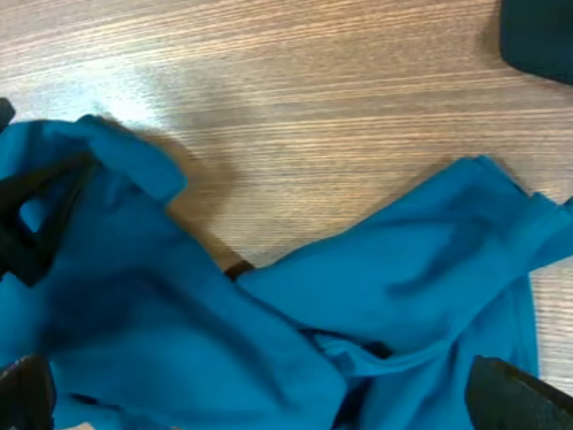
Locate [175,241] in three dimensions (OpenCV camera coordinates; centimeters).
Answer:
(-8.4, 2.0, 32.5)

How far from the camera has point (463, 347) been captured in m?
0.286

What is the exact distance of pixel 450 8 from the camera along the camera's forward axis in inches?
11.09

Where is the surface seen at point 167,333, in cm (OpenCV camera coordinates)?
(-8.3, 8.2, 29.7)

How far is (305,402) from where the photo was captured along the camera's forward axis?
11.08 inches

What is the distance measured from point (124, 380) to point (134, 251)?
92mm

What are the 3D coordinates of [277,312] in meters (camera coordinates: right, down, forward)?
(-0.007, 0.069, 0.309)

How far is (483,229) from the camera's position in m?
0.270

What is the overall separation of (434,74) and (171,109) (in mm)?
194

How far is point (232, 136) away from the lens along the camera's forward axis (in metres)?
0.327

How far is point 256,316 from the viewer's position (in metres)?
0.303

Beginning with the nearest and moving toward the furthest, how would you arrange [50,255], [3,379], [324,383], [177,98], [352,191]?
[3,379]
[50,255]
[324,383]
[352,191]
[177,98]

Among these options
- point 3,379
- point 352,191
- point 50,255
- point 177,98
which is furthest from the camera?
point 177,98

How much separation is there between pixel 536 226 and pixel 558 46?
0.340ft

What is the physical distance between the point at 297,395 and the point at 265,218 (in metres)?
0.125

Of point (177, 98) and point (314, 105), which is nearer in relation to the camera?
point (314, 105)

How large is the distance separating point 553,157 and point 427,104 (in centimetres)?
8.4

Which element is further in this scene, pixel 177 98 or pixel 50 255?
pixel 177 98

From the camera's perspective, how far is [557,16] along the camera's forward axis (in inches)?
9.96

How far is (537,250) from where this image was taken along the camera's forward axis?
0.263 meters

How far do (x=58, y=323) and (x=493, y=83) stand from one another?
1.139ft

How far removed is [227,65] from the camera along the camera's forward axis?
0.322 m
